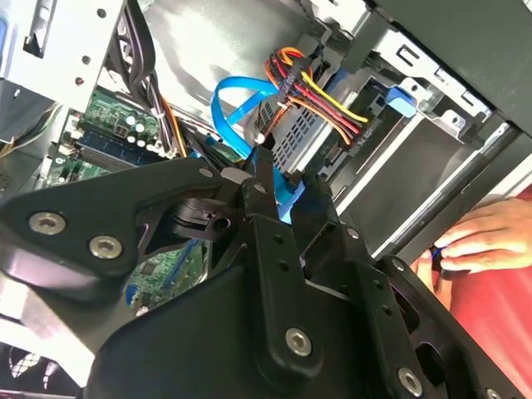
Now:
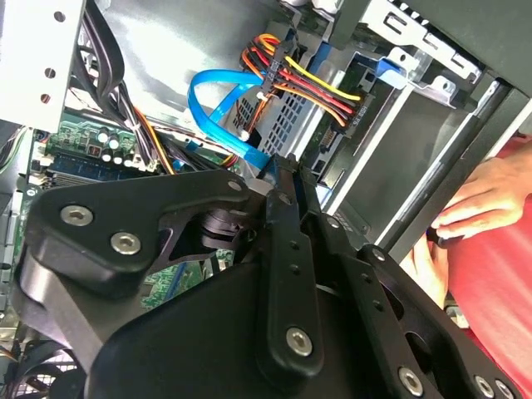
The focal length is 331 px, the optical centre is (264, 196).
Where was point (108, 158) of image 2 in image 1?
[133, 140]
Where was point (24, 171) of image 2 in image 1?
[56, 140]
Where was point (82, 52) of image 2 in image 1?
[121, 41]
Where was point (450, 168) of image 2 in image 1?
[449, 200]
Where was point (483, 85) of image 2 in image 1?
[492, 125]
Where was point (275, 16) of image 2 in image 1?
[309, 29]
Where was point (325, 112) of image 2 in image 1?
[333, 129]
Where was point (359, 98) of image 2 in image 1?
[367, 120]
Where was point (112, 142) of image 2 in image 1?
[138, 126]
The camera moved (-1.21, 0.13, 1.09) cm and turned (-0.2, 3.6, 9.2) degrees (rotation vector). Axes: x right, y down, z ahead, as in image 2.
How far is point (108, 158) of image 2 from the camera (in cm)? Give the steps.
In image 1: (133, 140)
Lens distortion: small
With the camera's turn undone = (133, 140) rotated by (0.2, -3.6, -9.2) degrees = (101, 161)
Shift in x = 101 - 108 = -7 px, too small to triangulate
Estimated depth: about 28.1 cm
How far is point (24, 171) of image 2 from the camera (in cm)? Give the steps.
In image 1: (56, 140)
Lens distortion: small
With the camera's turn undone = (56, 140) rotated by (0.2, -3.6, -9.2) degrees = (19, 174)
Shift in x = 19 - 24 = -5 px, too small to triangulate
Estimated depth: about 28.6 cm
